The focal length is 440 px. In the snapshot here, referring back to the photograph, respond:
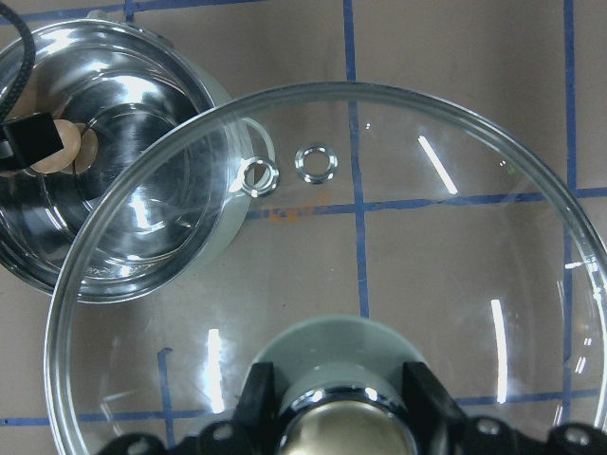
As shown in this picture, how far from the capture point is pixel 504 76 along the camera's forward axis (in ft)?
1.562

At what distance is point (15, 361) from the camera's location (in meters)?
0.531

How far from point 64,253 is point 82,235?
10.47 inches

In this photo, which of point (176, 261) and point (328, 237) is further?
point (328, 237)

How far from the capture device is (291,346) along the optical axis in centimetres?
15.4

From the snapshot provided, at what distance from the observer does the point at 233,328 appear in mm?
518

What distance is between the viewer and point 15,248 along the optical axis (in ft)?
1.281

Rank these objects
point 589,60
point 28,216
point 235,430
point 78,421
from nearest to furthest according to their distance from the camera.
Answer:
point 235,430 < point 78,421 < point 28,216 < point 589,60

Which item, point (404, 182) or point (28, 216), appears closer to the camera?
point (28, 216)

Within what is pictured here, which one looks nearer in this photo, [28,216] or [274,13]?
[28,216]

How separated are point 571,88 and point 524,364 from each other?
31.4 centimetres

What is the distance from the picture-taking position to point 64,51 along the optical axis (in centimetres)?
38.5

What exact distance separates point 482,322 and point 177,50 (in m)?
0.462

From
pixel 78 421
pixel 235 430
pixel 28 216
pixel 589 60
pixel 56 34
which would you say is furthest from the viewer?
pixel 589 60

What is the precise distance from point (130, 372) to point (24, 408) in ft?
0.477

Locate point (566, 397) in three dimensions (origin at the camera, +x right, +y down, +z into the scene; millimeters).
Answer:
(299, 201, 506)

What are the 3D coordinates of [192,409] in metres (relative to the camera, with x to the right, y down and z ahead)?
(-0.142, 0.225, 0.530)

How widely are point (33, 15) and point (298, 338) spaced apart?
0.528 meters

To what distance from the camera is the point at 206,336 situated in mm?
520

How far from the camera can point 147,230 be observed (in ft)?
1.386

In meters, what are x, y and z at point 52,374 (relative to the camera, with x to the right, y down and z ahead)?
(-0.110, 0.065, 0.188)

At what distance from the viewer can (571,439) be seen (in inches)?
3.97
